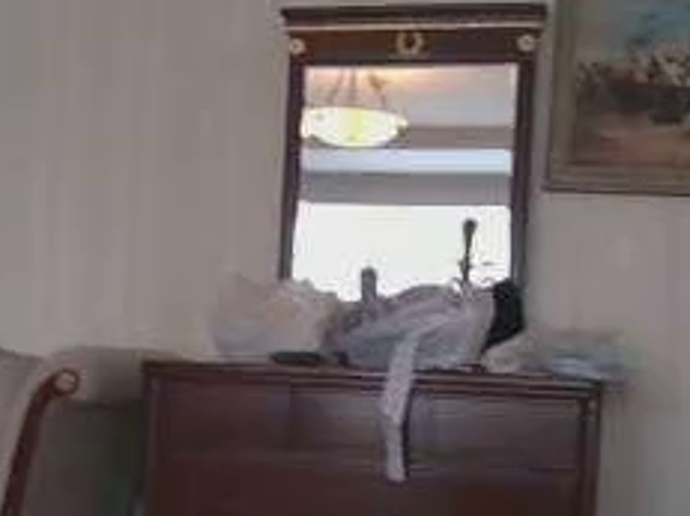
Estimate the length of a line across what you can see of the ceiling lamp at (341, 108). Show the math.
True size ~ 23.2 cm
Opposite edges: (306, 108), (386, 108)
Size in the image = 386 - 306 = 80 px
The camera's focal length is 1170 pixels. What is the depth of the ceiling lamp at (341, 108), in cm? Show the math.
Distance from the camera = focal length * true size / size in the image = 1170 * 23.2 / 80 = 339.3 cm
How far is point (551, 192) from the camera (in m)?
3.276
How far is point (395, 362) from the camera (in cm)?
286.5
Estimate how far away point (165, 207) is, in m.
3.530
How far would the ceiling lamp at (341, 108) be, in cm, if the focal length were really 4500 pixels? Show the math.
Distance from the camera = focal length * true size / size in the image = 4500 * 23.2 / 80 = 1305.0 cm
